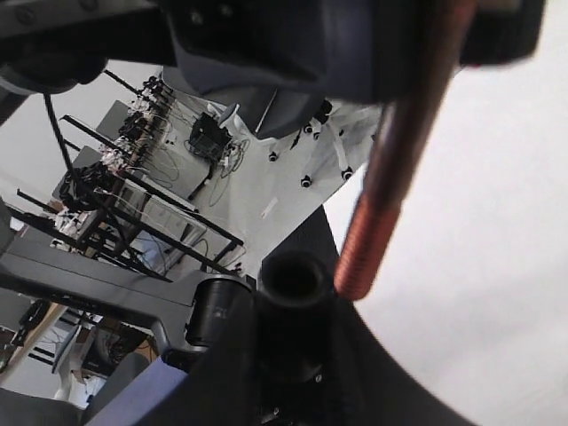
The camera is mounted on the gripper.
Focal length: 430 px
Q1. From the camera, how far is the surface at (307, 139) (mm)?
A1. Approximately 2851 millimetres.

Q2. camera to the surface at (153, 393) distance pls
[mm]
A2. Approximately 827 millimetres.

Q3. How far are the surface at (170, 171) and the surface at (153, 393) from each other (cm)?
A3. Approximately 323.5 centimetres.

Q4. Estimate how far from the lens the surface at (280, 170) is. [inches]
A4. Approximately 116.2 inches.

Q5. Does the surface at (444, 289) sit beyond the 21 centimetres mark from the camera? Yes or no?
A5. Yes.

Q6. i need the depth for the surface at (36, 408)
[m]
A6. Approximately 1.892 metres.

